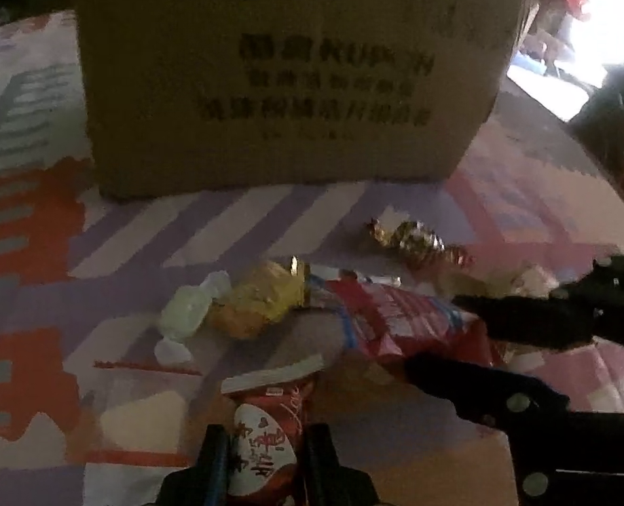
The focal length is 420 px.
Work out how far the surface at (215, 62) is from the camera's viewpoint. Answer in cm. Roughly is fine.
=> 17 cm.
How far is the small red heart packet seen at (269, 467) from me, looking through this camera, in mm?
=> The camera is 98 mm from the small red heart packet seen at (269, 467).
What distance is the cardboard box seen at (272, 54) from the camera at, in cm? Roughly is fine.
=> About 17 cm.
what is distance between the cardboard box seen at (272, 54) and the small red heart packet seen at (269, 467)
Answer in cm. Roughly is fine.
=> Best guess: 16 cm.
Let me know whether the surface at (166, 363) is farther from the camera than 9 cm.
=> yes
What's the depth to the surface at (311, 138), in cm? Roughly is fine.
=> Looks like 22 cm.
